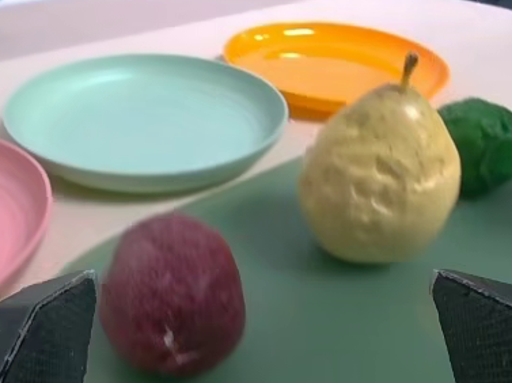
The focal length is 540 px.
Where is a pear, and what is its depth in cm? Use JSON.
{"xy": [380, 175], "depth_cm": 22.9}
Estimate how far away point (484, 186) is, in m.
0.312
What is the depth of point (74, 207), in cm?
31.2
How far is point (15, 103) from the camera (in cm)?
37.4
